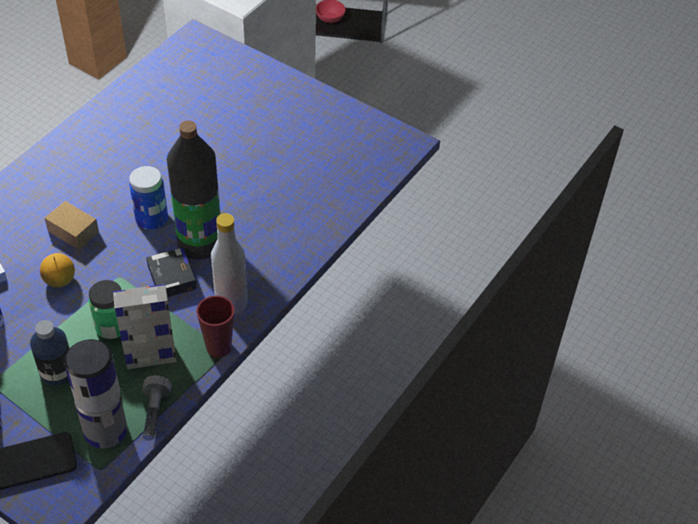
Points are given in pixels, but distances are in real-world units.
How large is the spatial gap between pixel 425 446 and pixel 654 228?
1.699 metres

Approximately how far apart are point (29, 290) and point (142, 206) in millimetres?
263

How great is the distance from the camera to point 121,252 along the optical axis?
7.253ft

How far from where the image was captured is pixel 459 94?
3767 mm

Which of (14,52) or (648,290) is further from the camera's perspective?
(14,52)

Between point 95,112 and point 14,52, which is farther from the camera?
point 14,52

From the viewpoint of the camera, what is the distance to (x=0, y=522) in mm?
2748

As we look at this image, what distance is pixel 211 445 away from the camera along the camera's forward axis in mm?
2901

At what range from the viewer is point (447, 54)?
3.896 meters

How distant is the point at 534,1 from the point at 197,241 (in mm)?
2329

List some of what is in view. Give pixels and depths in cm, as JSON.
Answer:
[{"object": "bottle", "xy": [194, 192], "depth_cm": 206.1}]

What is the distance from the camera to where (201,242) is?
2.168 meters

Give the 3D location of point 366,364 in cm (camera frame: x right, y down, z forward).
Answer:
(4.8, 27.6, 307.2)

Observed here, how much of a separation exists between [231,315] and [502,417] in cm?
76.4

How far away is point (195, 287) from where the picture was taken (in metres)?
2.153

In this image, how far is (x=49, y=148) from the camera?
7.824 feet

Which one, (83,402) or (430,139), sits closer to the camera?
(83,402)

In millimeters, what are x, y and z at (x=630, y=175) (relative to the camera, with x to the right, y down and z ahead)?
(876, -270, 3557)
